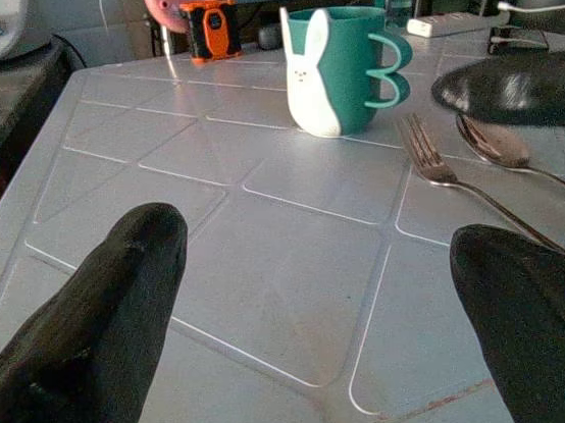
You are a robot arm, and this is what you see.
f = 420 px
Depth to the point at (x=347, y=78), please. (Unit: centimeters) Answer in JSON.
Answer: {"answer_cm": 29.9}
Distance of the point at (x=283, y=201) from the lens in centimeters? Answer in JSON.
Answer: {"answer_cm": 26.3}
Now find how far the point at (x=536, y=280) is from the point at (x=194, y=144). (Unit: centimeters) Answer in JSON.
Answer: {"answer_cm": 31.7}
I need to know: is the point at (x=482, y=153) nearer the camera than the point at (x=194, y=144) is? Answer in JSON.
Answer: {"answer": true}
